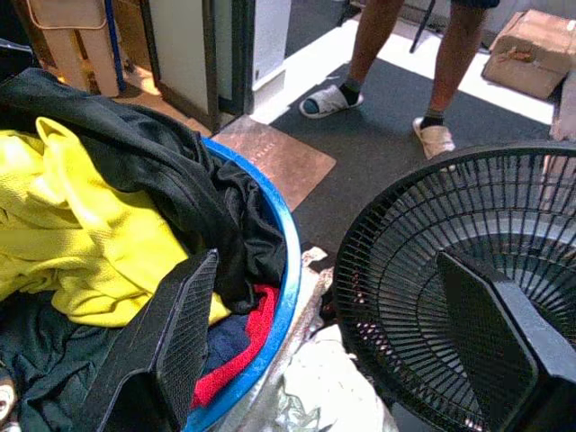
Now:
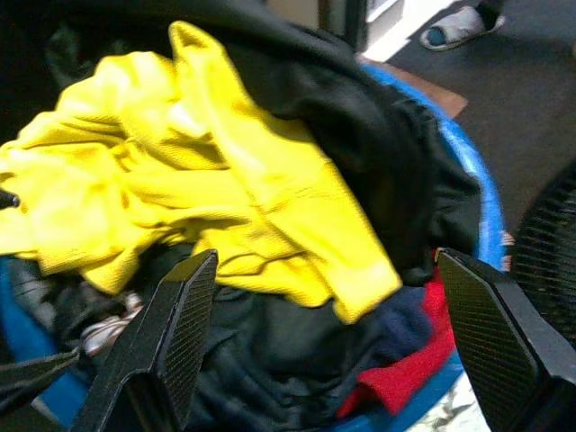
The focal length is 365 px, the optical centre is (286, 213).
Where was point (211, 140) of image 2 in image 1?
[68, 206]
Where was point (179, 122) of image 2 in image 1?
[40, 192]
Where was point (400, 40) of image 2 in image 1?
[282, 107]
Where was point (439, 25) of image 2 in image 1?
[313, 98]
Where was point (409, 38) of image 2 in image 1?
[289, 106]
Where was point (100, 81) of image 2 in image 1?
out of view
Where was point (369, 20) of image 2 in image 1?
[254, 88]
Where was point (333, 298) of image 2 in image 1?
hidden
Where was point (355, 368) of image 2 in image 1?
hidden
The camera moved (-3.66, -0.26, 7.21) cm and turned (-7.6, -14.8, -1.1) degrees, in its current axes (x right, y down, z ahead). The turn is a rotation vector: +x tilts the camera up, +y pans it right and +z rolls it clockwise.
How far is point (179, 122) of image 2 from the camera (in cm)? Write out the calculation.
Match in image 1: (40, 192)
Lens distortion: small
Without the rotation = (40, 192) rotated by (7.6, 14.8, 1.1) degrees = (157, 145)
Disparity in y = 145 − 122 = 23 px
Pixels from centre = 145 − 213 = -68 px
Depth = (focal length × move down − pixels from centre × move ahead) ÷ disparity = (365 × (-0.26) − (-68) × 7.21) ÷ 23 = (-94.9 − (-490.28)) ÷ 23 = 395.38 ÷ 23 = 17.2 cm
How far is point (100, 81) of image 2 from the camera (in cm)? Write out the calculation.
Match in image 1: out of view, so can't triangulate
Depth by eye ≈ 20.0 cm
